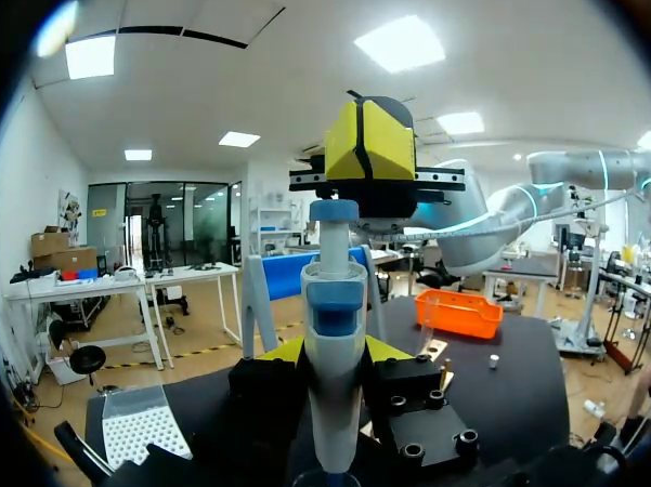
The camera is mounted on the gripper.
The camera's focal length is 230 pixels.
Identify whichever of point column 468, row 127 and point column 319, row 362 lies farther from the camera.
point column 468, row 127
Point column 446, row 110 and point column 177, row 350: distance? (in metres) A rough figure will do.
around 4.0 m
What distance is point column 446, row 110 from the camera at? (in metres) A rough figure will do.
around 2.3 m
Please report the distance between the lens and point column 315, row 121. (in metres) A rough figure will do.
around 3.0 m
How far from the camera would you say point column 225, row 135 is? (in metres) A rough figure will do.
around 3.2 m
How far apart, point to point, are point column 225, row 135 and point column 315, row 121? (in metres) A rough figure will do.
around 1.5 m
